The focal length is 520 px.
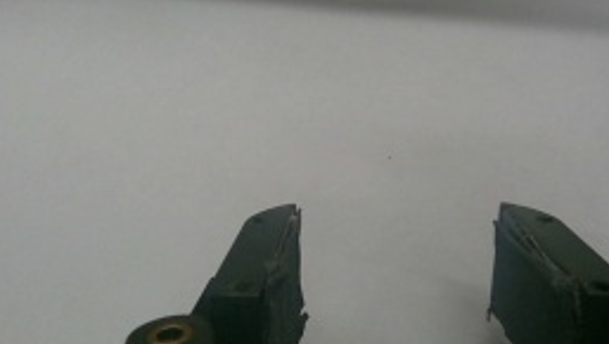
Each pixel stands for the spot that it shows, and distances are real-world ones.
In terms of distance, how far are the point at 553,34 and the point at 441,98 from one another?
0.146 feet

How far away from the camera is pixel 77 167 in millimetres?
187

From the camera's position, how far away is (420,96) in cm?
16.5

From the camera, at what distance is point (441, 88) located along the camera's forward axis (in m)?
0.164

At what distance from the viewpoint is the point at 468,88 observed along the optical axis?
6.34 inches

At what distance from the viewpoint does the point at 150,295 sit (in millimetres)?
144

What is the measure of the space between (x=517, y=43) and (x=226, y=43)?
11.0 centimetres

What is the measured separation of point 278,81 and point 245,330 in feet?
0.423

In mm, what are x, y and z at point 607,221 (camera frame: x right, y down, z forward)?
(75, 12, 120)

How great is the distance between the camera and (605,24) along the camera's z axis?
0.533ft

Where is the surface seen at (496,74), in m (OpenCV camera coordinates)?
(0.061, -0.031, 0.162)

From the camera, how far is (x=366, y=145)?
0.157 meters

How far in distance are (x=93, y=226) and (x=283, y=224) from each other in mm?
97

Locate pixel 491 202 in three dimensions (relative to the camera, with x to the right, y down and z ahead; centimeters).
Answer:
(5.0, 0.8, 13.3)

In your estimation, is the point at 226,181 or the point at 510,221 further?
the point at 226,181

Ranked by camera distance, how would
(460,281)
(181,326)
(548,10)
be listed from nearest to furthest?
(181,326) < (460,281) < (548,10)

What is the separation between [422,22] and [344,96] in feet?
0.141

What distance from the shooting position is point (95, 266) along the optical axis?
15.6 cm

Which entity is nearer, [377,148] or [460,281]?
[460,281]

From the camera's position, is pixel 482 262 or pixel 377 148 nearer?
pixel 482 262

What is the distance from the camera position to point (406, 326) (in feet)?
0.387

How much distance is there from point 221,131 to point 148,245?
0.150 feet

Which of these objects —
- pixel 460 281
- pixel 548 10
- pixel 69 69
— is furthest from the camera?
pixel 69 69
